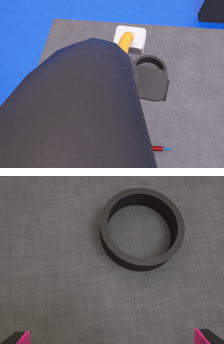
### Which would the camera see as farther away: point (108, 340) or point (77, 187)?
[A] point (77, 187) [B] point (108, 340)
A

### Report the depth value at point (62, 237).
[A] 14.3 cm [B] 23.4 cm
B

### What is the distance between the camera and point (7, 248)?
[A] 44.1 cm [B] 11.5 cm [C] 5.9 cm [D] 22.6 cm
D

### Give me the range from the camera to point (191, 207).
[A] 15.4 cm [B] 9.2 cm [C] 25.8 cm
C

### Depth of point (77, 199) from the viewer?
[A] 24.9 cm [B] 14.9 cm [C] 8.9 cm
A

### Work out how far point (138, 289) is from the camera's viewpoint.
[A] 41.8 cm [B] 22.2 cm [C] 147.9 cm [D] 78.6 cm
B

